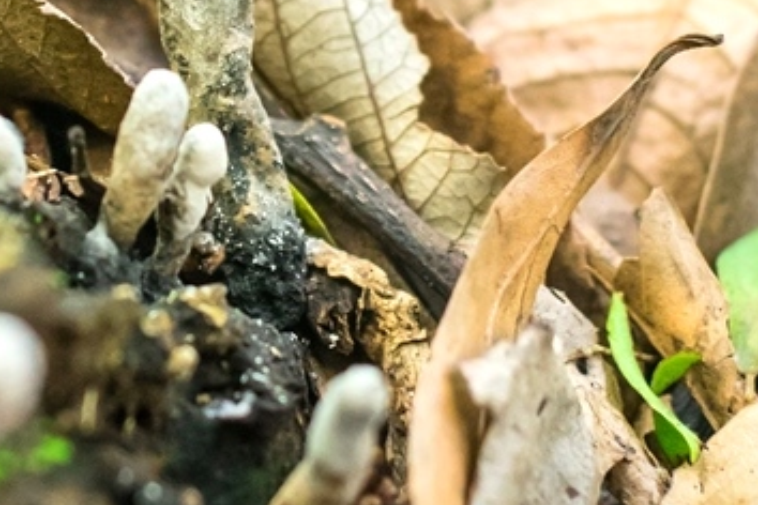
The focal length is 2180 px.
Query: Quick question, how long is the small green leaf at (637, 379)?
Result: Roughly 0.7 inches.
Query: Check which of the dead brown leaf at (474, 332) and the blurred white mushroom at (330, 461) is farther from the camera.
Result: The dead brown leaf.
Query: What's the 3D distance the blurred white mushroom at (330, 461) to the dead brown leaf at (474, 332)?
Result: Roughly 1.3 inches.
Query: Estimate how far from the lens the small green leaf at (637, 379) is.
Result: Roughly 8.9 inches.
